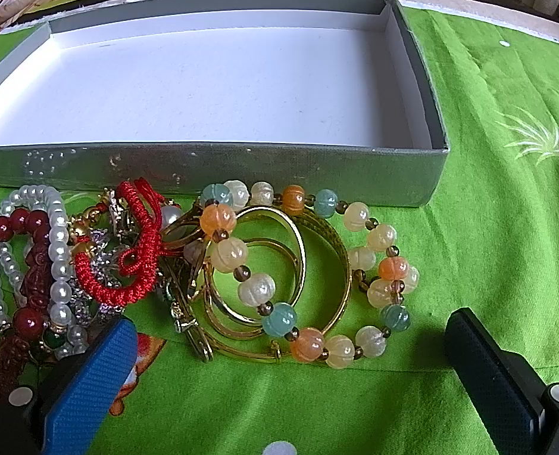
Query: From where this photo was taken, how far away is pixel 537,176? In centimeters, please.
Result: I'd estimate 15 cm.
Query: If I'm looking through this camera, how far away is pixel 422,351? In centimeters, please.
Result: Pixel 422,351 sits about 11 cm away.
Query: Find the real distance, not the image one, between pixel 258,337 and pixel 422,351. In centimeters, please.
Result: The distance is about 5 cm.
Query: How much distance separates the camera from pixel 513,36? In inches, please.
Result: Roughly 10 in.
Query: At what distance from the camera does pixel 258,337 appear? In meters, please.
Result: About 0.11 m from the camera.
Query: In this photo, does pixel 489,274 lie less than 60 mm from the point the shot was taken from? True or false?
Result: false
